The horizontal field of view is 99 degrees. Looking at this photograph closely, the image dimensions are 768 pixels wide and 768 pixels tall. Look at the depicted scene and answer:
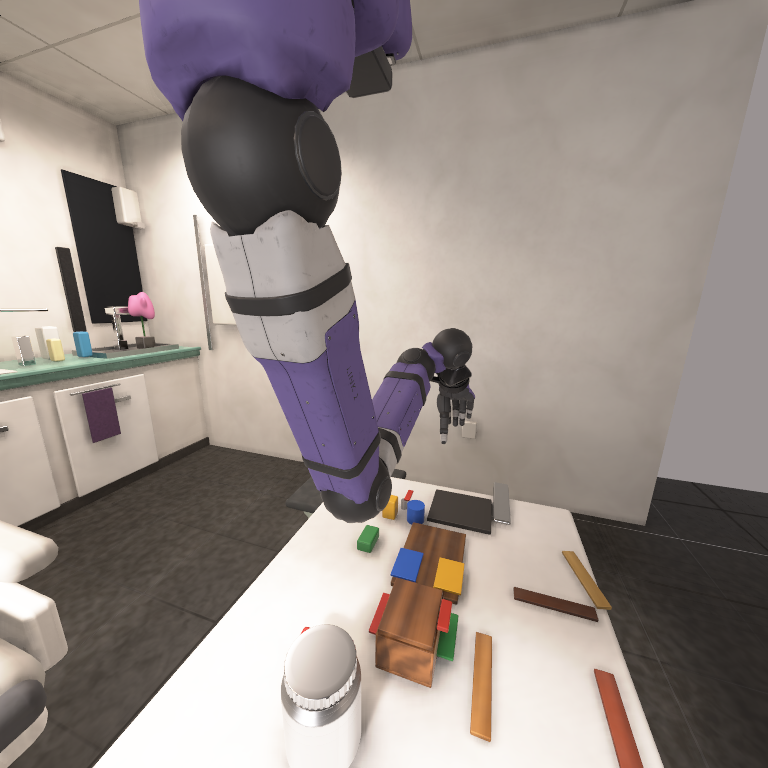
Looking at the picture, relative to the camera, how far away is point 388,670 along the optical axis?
56.1cm

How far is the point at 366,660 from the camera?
0.581 meters

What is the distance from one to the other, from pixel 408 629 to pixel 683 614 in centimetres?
177.5

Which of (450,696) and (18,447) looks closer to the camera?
(450,696)

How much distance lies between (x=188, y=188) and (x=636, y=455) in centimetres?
379.7

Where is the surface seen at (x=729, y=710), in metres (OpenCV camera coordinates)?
(1.224, 1.157, 1.147)

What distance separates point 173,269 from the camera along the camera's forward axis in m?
2.845

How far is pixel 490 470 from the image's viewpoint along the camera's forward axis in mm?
2350

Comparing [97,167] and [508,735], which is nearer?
[508,735]

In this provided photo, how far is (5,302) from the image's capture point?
7.141 ft

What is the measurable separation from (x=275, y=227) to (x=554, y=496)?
8.335ft

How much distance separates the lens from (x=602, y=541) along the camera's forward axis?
196.0 cm

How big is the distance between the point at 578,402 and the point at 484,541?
5.128 feet

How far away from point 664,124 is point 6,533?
298.1 centimetres

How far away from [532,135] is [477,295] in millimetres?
902

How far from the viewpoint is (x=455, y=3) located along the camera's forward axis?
1553 millimetres

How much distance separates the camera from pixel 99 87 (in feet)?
7.255

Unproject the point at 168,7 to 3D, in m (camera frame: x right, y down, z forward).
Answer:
(-0.121, -0.211, 0.181)

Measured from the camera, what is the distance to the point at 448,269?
212.9 centimetres

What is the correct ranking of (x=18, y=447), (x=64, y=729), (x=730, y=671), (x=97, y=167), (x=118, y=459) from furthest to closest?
(x=97, y=167)
(x=118, y=459)
(x=18, y=447)
(x=730, y=671)
(x=64, y=729)

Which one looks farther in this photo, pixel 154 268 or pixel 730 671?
pixel 154 268

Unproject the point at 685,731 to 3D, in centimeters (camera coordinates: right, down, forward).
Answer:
(101.3, 116.8, 108.8)

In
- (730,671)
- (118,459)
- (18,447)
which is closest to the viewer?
(730,671)
